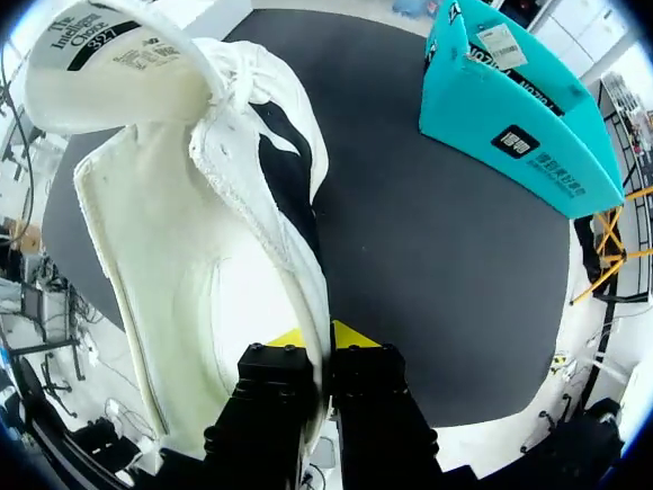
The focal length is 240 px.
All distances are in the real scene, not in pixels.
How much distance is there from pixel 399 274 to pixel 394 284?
0.01 meters

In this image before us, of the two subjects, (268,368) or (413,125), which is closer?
(268,368)

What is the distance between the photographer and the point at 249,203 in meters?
0.07

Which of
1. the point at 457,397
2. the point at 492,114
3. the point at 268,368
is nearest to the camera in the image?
the point at 268,368

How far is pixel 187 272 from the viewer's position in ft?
0.50

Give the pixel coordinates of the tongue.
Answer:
[109,62]

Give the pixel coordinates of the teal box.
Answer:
(513,108)

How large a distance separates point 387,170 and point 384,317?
7.18 inches

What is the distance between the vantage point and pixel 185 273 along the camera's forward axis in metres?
0.15

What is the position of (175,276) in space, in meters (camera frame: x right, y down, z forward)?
(-0.112, 0.024, 0.150)

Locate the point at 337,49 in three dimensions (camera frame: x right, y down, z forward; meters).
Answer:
(0.020, -0.345, 0.316)

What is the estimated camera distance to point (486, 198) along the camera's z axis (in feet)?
0.95

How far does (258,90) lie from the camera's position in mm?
100

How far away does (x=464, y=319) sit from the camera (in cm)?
26.9

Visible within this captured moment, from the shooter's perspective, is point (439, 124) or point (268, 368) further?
point (439, 124)

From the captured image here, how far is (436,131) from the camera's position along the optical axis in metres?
0.28

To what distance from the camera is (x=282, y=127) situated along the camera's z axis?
0.340ft

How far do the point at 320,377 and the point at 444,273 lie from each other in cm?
24.9

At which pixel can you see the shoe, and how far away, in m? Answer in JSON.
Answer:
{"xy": [175, 231], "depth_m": 0.142}
